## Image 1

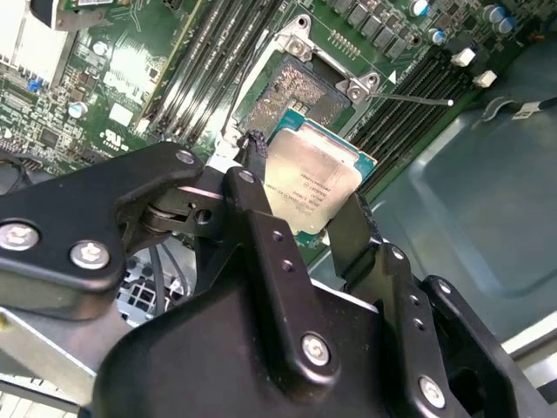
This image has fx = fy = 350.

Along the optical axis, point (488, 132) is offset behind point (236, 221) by 11.1 cm.
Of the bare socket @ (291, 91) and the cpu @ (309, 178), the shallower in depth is the cpu.
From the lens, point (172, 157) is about 10.5 cm away.
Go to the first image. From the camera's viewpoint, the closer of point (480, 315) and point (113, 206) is point (113, 206).
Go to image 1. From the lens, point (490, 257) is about 16.1 cm away.
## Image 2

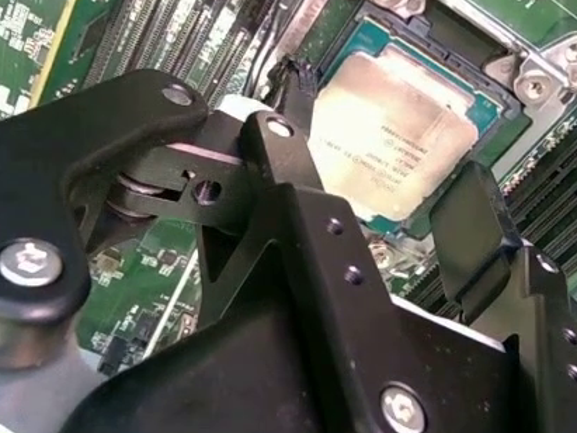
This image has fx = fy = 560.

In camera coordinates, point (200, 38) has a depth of 14.2 cm.
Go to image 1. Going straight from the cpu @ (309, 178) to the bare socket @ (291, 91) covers 9.4 cm.
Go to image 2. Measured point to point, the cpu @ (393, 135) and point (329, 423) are 9.6 cm apart.
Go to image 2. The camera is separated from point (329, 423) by 6.6 cm.
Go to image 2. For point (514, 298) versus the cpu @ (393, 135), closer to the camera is point (514, 298).
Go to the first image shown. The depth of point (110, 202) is 7.7 cm.
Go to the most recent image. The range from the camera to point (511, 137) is 15.2 cm.
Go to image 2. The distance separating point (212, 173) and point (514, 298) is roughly 6.4 cm.
